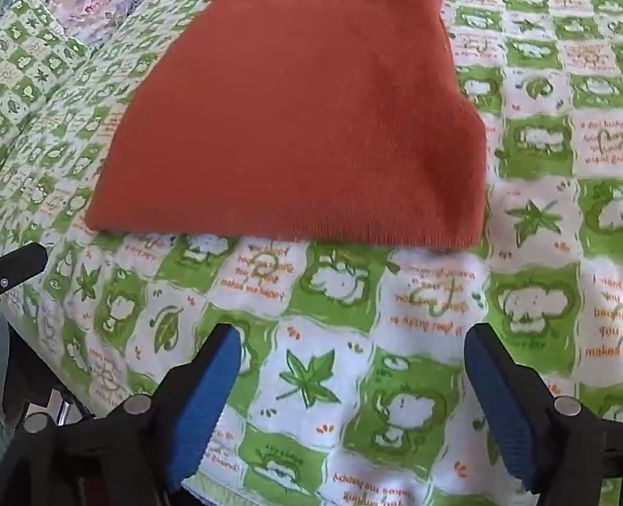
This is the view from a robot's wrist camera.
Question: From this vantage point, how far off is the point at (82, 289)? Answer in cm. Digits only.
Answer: 21.9

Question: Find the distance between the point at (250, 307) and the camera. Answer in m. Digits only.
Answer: 0.171

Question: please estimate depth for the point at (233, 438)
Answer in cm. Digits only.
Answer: 15.4

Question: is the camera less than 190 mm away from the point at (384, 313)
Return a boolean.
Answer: True

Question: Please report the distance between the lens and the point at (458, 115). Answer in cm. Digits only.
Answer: 14.9

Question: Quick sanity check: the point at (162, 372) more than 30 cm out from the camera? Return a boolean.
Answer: False

